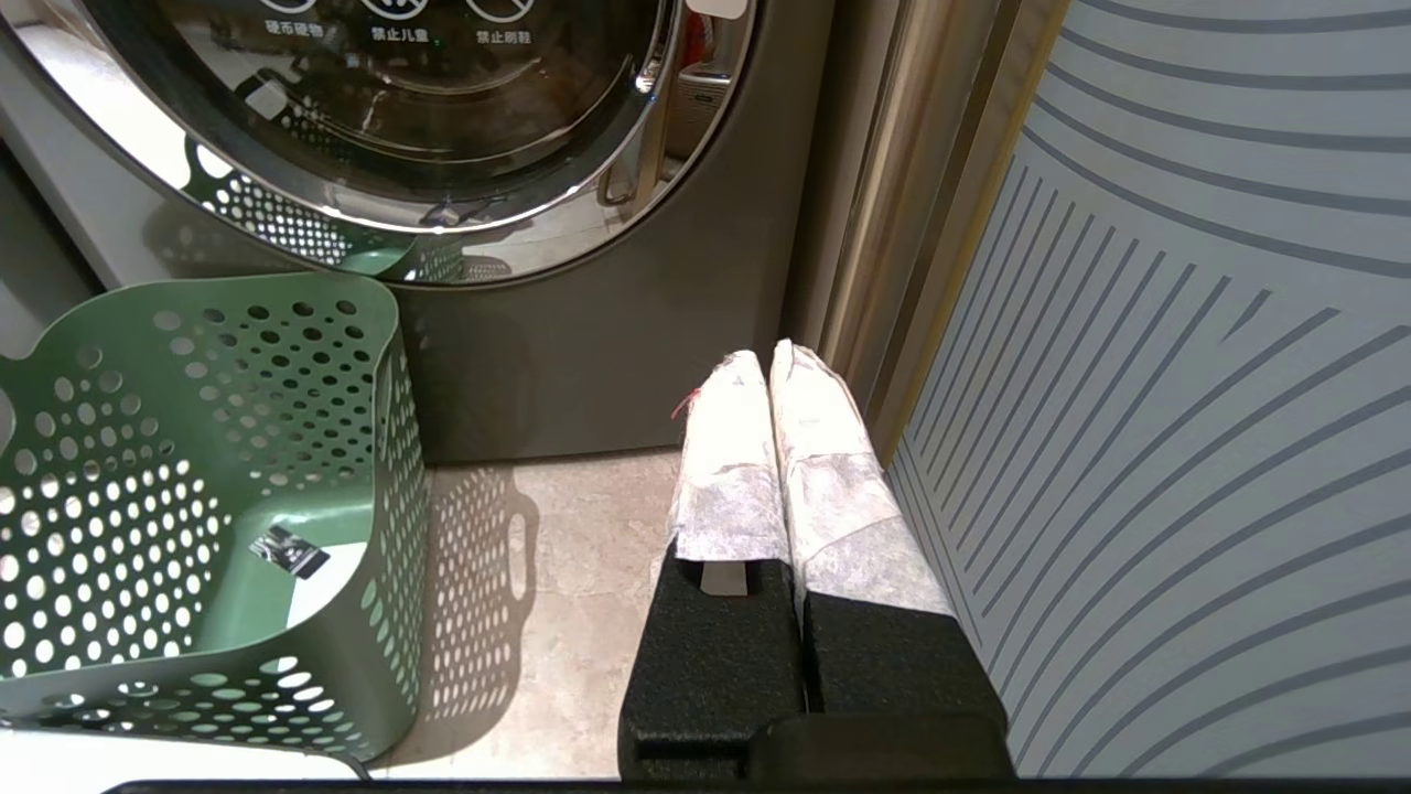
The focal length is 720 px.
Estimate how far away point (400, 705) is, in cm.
62.7
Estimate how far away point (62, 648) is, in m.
0.553
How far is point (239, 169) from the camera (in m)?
0.566
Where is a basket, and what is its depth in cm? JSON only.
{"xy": [200, 496], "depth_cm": 74.1}
